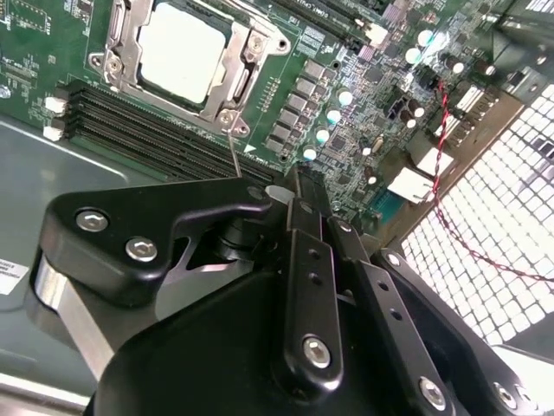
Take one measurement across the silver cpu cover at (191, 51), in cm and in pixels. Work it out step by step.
Real size ≈ 8.4 cm
Endpoints: (111, 17), (256, 79)
Apparent size = √((256 - 111)² + (79 - 17)²) = 158 px
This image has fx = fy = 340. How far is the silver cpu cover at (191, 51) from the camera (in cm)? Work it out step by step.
Distance = focal length · real size / apparent size = 340 · 8.4 / 158 = 18.1 cm
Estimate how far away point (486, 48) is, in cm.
18.2
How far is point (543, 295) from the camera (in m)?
0.122
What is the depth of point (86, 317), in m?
0.068
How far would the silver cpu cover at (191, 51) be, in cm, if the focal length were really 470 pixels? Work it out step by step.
Distance = focal length · real size / apparent size = 470 · 8.4 / 158 = 25.0 cm
